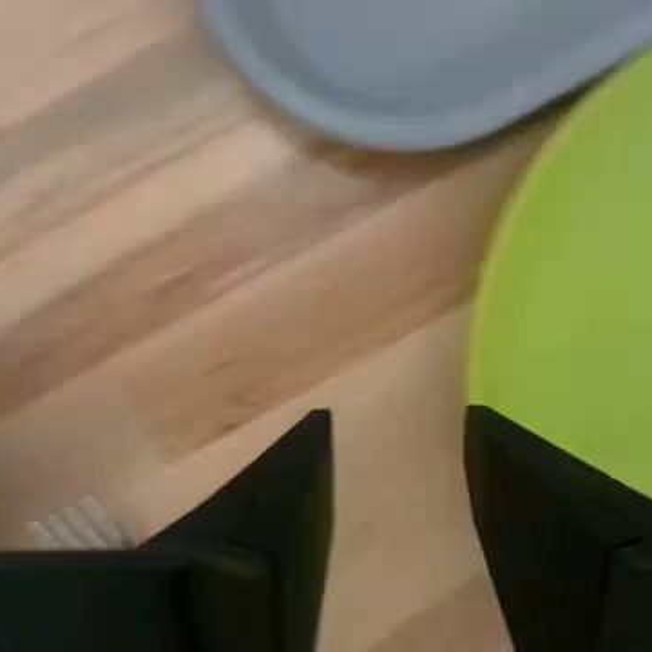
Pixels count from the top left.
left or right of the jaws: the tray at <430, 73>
From the hand's current position, the tray at <430, 73> is to the right.
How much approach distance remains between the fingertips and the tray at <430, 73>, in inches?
Only counting the approach direction, the tray at <430, 73> is forward of the fingertip plane by 5.4 inches.
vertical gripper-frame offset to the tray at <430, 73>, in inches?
To line the gripper up with the tray at <430, 73> in its own frame, it must move 2.8 inches up.
